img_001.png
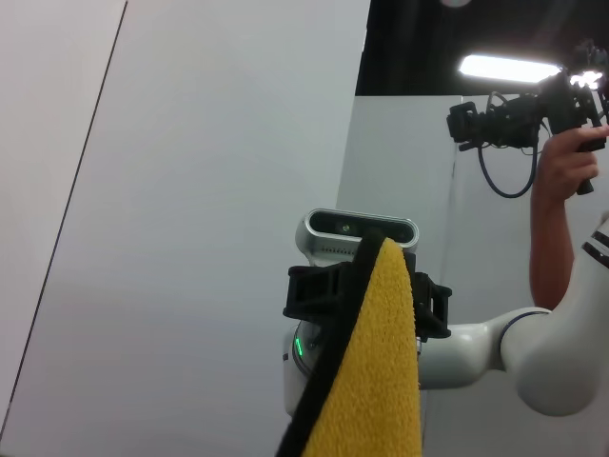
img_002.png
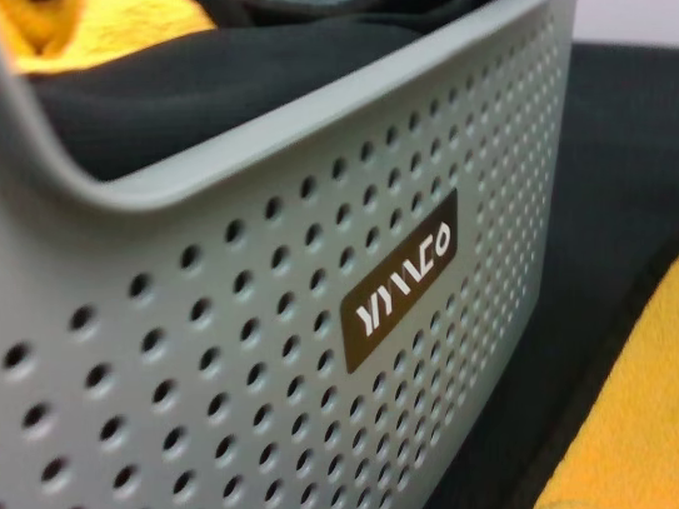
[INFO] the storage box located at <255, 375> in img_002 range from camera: 0.14 m
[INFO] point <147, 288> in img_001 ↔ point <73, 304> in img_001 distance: 0.10 m
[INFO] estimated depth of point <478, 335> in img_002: 0.24 m
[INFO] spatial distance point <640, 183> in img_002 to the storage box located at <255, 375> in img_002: 0.34 m
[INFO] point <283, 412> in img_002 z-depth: 0.15 m
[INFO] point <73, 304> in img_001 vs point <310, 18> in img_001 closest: point <73, 304> in img_001
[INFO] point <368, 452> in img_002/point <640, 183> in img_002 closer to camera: point <368, 452> in img_002
